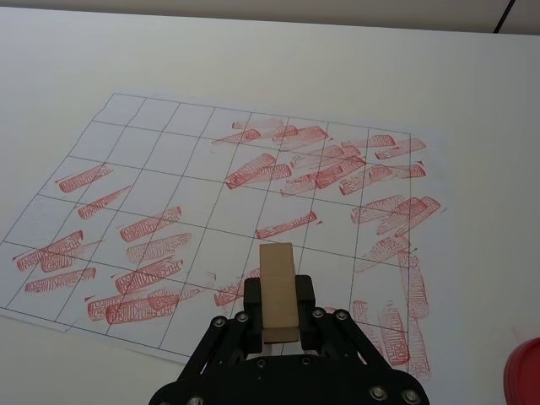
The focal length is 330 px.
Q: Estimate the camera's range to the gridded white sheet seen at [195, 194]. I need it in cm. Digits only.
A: 23.8
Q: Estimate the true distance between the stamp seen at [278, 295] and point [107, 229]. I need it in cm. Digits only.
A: 13.6
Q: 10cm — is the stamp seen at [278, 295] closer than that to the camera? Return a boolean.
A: false
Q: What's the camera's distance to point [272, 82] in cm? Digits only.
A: 30.1
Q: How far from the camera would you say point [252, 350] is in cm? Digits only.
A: 14.2
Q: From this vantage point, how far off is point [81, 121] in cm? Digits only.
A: 28.3
